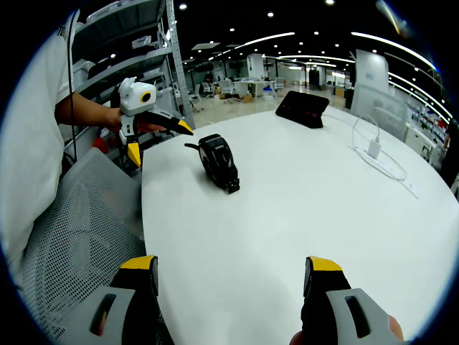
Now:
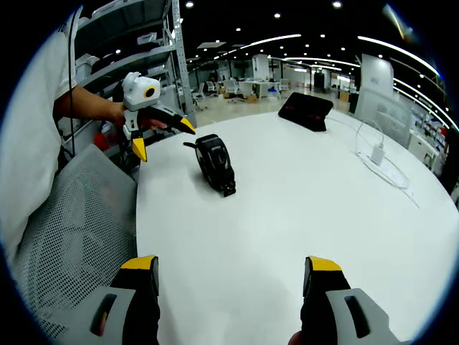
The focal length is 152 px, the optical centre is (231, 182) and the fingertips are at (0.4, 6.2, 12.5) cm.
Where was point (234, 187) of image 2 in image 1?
[238, 184]
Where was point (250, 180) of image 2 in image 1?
[251, 179]
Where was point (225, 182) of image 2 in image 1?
[229, 180]
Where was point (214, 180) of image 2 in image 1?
[218, 178]
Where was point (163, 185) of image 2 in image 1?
[166, 186]
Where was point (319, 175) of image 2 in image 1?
[319, 171]
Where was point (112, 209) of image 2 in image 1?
[117, 211]
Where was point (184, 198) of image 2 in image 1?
[187, 198]
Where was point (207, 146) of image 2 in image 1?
[211, 146]
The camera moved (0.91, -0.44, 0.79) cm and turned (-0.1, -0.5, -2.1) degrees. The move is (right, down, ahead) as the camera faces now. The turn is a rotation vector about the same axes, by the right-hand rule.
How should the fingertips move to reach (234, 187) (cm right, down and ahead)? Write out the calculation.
Match in image 1: (238, 184)
Lens distortion: small
Without the rotation = (238, 184) rotated by (0.1, 0.5, 2.1) degrees = (239, 184)
Parallax in x = 239 - 234 = 5 px, too small to triangulate
Estimated depth ≈ 26.6 cm
Right of the camera = (x - centre x) * depth / focal length = (234 - 231) * 26.6 / 152 = 0.5 cm
Down from the camera = (y - centre y) * depth / focal length = (187 - 182) * 26.6 / 152 = 0.9 cm
From the fingertips = (right, down, depth) - fingertips = (0.5, 0.9, 26.6) - (0.4, 6.2, 12.5) = (0.1, -5.3, 14.1) cm
Between the fingers? no
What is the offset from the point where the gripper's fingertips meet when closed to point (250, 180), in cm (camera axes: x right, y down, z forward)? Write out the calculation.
Match in image 1: (251, 179)
Lens distortion: small
Without the rotation = (251, 179) rotated by (0.1, 0.5, 2.1) degrees = (252, 179)
Parallax in x = 252 - 250 = 2 px, too small to triangulate
Estimated depth ≈ 28.9 cm
Right of the camera = (x - centre x) * depth / focal length = (250 - 231) * 28.9 / 152 = 3.6 cm
Down from the camera = (y - centre y) * depth / focal length = (180 - 182) * 28.9 / 152 = -0.4 cm
From the fingertips = (right, down, depth) - fingertips = (3.6, -0.4, 28.9) - (0.4, 6.2, 12.5) = (3.2, -6.6, 16.4) cm
Between the fingers? no
